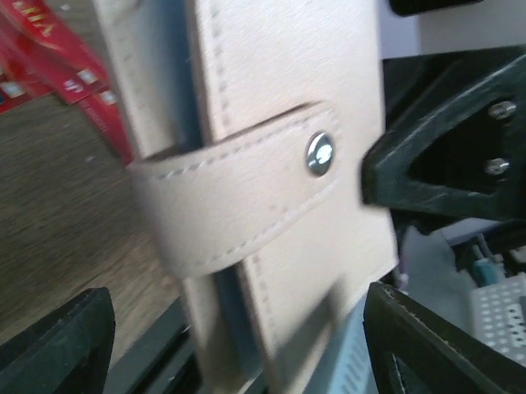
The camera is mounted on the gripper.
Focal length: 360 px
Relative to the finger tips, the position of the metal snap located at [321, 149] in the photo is higher.
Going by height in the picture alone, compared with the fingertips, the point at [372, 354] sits lower.
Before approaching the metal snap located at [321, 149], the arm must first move 1.8 centimeters to the right and 4.4 centimeters up.
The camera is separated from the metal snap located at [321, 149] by 7.7 centimeters.
